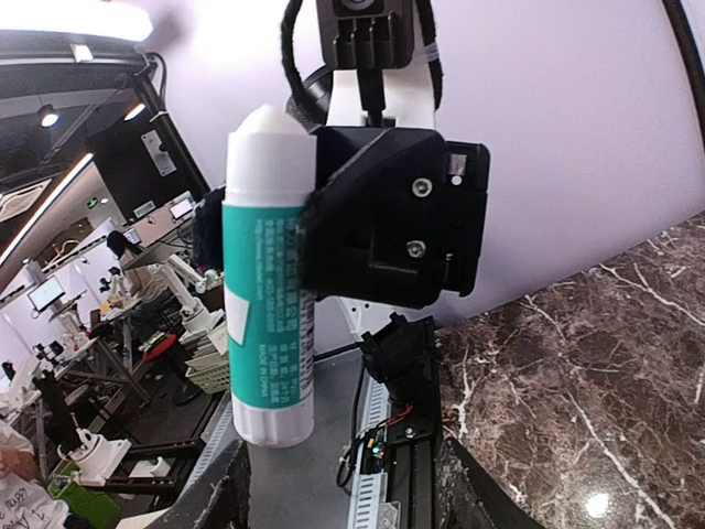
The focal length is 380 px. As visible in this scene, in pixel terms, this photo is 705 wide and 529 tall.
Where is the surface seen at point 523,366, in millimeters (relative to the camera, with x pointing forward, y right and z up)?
(502, 269, -149)

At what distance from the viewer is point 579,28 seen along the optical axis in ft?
1.594

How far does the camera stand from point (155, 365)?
3.527 m

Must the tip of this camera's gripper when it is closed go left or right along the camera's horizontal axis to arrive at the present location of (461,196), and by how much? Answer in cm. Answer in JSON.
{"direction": "right", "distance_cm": 4.5}

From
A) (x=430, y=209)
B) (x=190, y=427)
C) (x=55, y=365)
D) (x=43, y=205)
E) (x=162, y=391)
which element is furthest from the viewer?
(x=43, y=205)

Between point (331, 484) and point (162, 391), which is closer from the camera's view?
point (331, 484)

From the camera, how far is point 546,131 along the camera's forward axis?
0.573 meters

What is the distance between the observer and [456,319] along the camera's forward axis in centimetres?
71.3

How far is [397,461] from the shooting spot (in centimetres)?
46.6

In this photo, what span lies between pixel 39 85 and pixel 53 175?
4.297m

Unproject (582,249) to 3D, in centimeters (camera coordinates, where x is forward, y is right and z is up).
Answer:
(63.5, 46.8, 3.1)

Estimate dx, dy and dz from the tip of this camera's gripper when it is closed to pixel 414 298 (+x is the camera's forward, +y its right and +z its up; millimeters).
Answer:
(33, 24, 41)

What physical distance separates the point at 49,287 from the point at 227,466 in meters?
3.467

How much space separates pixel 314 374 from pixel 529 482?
0.505m

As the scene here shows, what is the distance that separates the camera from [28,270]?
2.487 m

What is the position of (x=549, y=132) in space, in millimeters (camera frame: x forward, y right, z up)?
(572, 366, 234)

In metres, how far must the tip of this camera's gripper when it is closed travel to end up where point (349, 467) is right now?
0.457

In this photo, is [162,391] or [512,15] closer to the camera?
[512,15]

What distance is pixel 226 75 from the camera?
0.604 meters

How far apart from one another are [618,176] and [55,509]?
1.457 metres

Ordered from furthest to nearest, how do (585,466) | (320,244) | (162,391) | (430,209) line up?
(162,391)
(585,466)
(430,209)
(320,244)

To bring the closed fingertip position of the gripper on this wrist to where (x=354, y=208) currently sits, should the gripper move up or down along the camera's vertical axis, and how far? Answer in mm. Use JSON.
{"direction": "up", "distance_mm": 65}

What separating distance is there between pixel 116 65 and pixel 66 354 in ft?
9.851

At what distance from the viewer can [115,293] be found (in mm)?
3101

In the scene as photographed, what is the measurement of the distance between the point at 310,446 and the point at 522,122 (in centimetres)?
65.6

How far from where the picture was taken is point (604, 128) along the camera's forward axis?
54.9 cm

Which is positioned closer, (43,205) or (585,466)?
(585,466)
